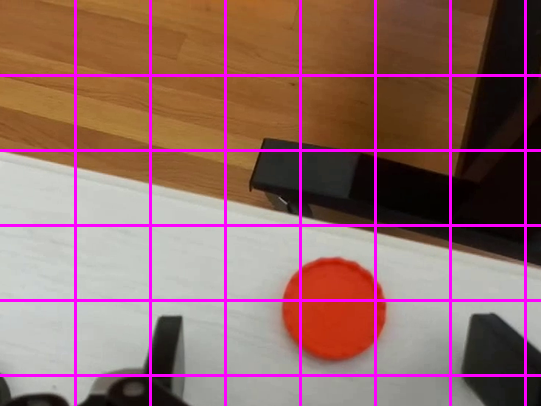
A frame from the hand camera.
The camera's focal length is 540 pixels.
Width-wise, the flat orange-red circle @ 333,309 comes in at 3.2 cm.
